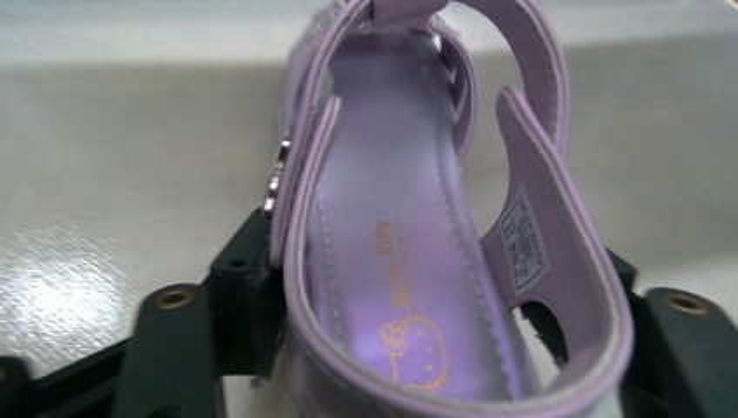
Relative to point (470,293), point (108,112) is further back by 6.9 cm.
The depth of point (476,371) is 7.2 cm.
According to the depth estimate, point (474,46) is 18.4 cm from the camera.
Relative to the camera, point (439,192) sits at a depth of 9.9 cm.
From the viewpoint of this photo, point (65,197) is 12.7 cm away.
